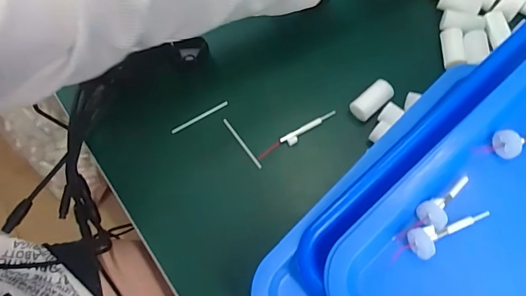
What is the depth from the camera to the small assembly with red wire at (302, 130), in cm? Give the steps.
Edges: (259, 154), (334, 114)
Real span parallel to the image plane ≈ 7.9 cm
Apparent span = √((334 - 259)² + (154 - 114)²) = 85 px
Focal length ≈ 390 px
Depth = focal length × real span / apparent span = 390 × 7.9 / 85 = 36.2 cm
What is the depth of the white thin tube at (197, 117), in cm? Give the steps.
Edges: (171, 133), (228, 102)
Real span parallel to the image plane ≈ 6.2 cm
Apparent span = √((228 - 171)² + (133 - 102)²) = 65 px
Depth = focal length × real span / apparent span = 390 × 6.2 / 65 = 37.2 cm
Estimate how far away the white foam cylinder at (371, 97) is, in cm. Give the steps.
Edges: (354, 116), (390, 84)
Real span parallel to the image plane ≈ 4.6 cm
Apparent span = √((390 - 354)² + (116 - 84)²) = 48 px
Depth = focal length × real span / apparent span = 390 × 4.6 / 48 = 37.4 cm
